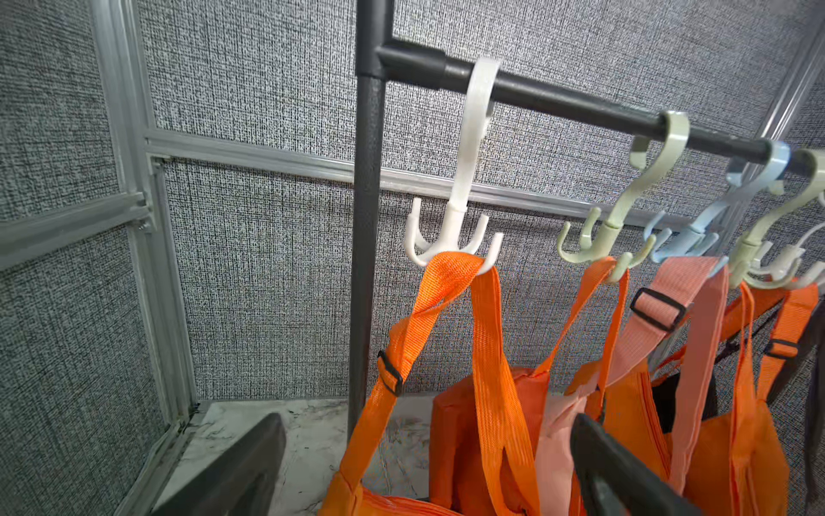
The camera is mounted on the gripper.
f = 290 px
Seen from my wrist camera, is the white hook at x=485, y=70 above or below my line, and how far? Measure in cm.
up by 10.6
quick check: the white hook at x=485, y=70 left or right of the tool tip
right
Measure how far the orange bag at x=451, y=271 is from the gripper's fingertips. Measure in cm. Leave out the unit.
11.8
How far forward must the end effector still travel before its fingertips draw even with the white hook at x=485, y=70? Measure in cm. Leave out the unit.
13.8
